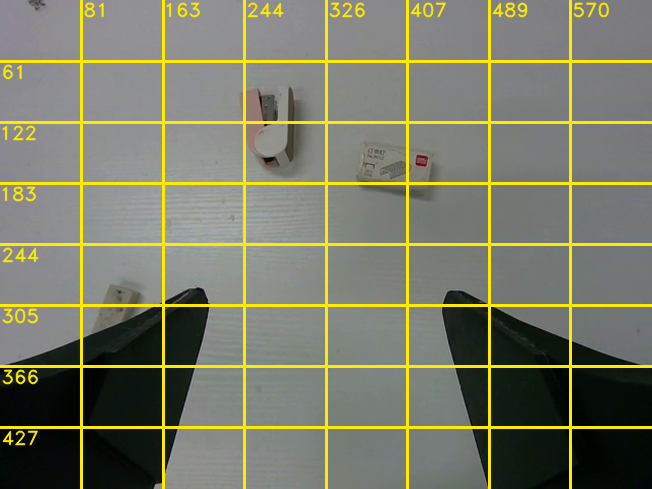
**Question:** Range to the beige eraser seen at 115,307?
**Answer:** about 11.8 in

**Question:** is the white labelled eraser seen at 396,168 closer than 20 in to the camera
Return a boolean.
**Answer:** true

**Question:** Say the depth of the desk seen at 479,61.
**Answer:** about 12.9 in

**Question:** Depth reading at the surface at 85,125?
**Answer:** about 13.7 in

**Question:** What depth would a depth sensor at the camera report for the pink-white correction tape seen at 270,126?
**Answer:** about 12.0 in

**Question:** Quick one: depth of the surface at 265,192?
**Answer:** about 12.6 in

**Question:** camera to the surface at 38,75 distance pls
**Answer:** about 14.3 in

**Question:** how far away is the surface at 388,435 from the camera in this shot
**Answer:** about 10.8 in

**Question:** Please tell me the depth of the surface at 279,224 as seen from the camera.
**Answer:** about 12.4 in

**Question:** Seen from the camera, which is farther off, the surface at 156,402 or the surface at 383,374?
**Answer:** the surface at 383,374

